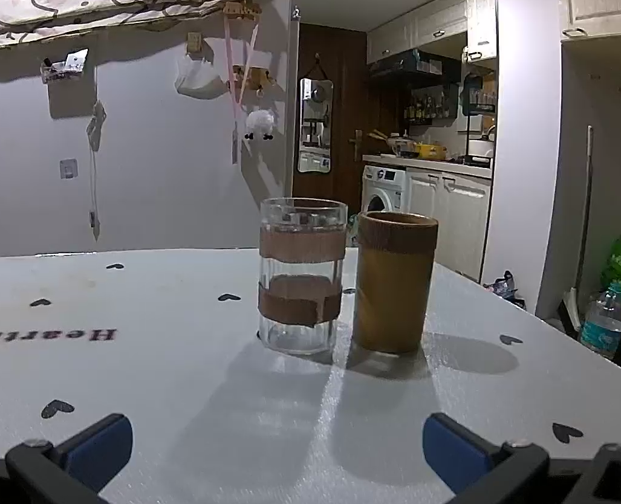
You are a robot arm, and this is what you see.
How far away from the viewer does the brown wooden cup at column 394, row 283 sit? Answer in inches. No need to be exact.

15

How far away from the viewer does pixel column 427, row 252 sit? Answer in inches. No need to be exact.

15

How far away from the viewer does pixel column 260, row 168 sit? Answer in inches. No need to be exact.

53

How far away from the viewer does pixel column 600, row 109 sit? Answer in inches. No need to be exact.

61

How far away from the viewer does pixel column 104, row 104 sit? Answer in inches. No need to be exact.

46

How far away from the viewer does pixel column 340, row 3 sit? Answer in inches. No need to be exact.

108

